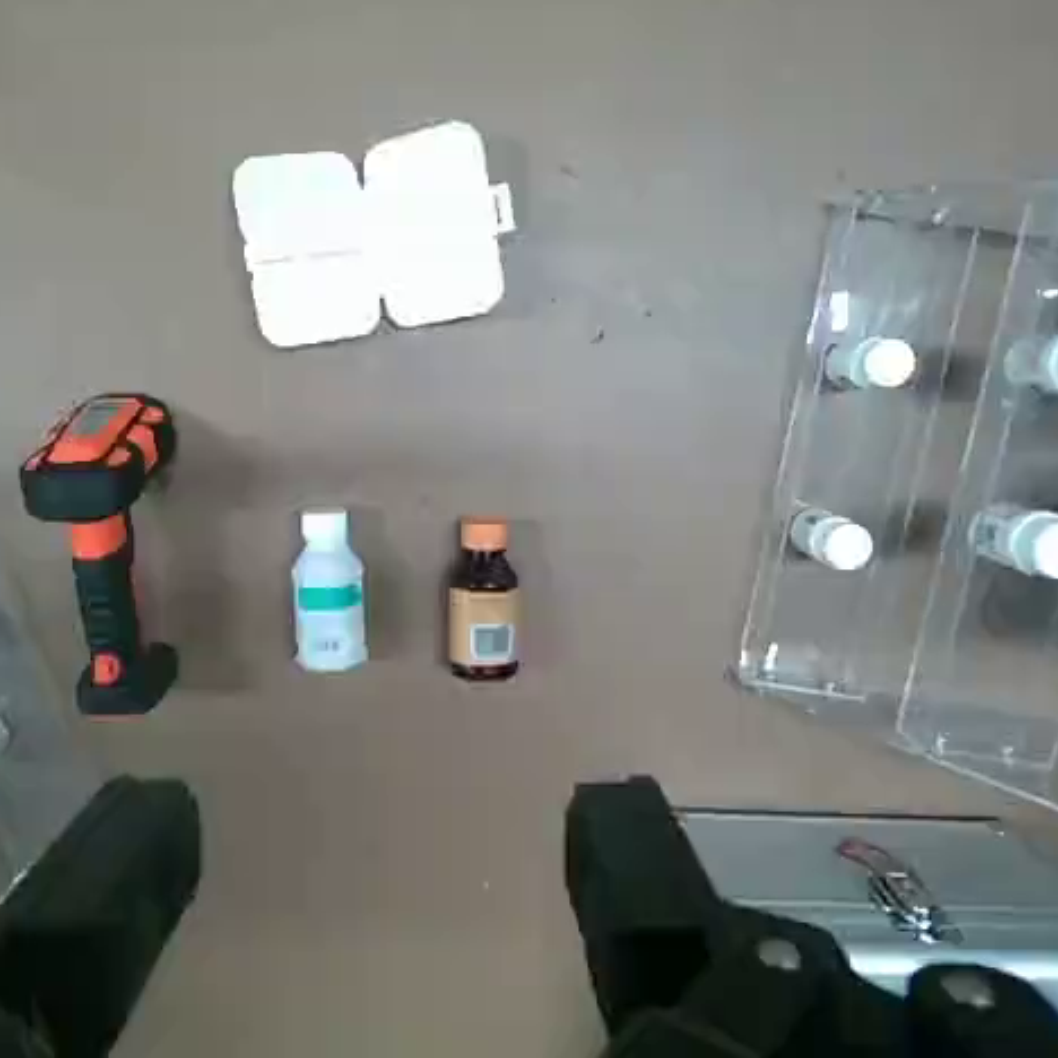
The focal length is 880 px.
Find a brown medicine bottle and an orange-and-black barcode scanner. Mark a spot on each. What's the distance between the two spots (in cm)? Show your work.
Brown medicine bottle: at (480, 602), depth ≈ 53.7 cm
Orange-and-black barcode scanner: at (100, 541), depth ≈ 50.7 cm
Offset in the image plane ≈ 22.5 cm
Depth offset = 53.7 - 50.7 = 3.0 cm
Straight-line distance = sqrt(offset in the image plane^2 + depth offset^2) = sqrt(22.5^2 + 3.0^2) = 22.7 cm
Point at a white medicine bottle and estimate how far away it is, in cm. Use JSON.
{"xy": [326, 588], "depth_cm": 53.8}
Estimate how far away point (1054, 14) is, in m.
0.504
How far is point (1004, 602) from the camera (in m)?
0.559
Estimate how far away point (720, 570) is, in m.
0.567
